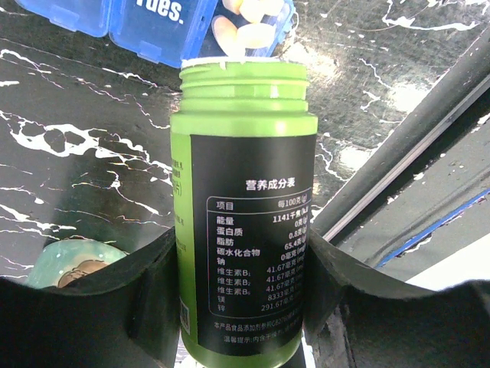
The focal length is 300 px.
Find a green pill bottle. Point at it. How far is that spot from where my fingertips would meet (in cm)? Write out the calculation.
Where the fingertips would meet: pixel (242, 225), depth ≈ 14.9 cm
Green pill bottle: pixel (243, 128), depth ≈ 8.1 cm
Forward = object depth − fingertip depth = 8.1 − 14.9 = -6.8 cm
Right of the fingertips ≈ 0.1 cm
Down from the fingertips ≈ -3.5 cm
Distance = √(forward² + right² + down²) = √((-6.8)² + 0.1² + (-3.5)²) = 7.6 cm
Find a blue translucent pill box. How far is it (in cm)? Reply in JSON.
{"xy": [169, 32], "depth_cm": 10.5}
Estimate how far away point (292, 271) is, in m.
0.083
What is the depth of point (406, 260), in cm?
29.0
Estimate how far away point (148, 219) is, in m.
0.224
